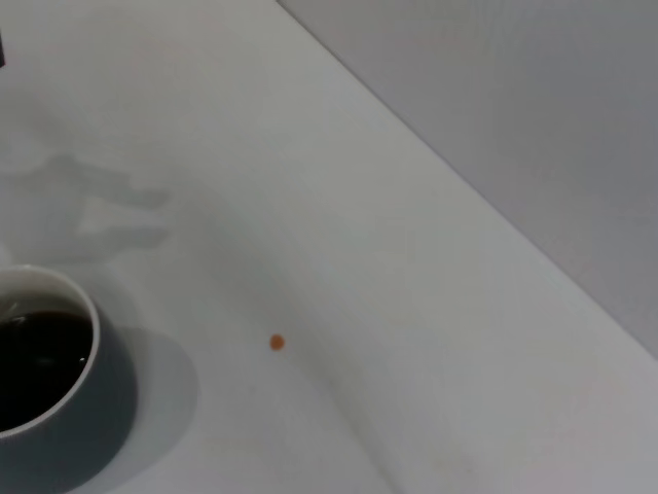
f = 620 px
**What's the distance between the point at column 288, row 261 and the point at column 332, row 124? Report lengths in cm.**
13.0 centimeters.

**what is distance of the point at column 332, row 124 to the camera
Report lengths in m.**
0.476 meters.

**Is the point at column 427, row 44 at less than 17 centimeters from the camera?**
No.

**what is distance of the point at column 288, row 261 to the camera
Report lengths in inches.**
15.9 inches.

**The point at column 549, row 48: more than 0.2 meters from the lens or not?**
Yes.

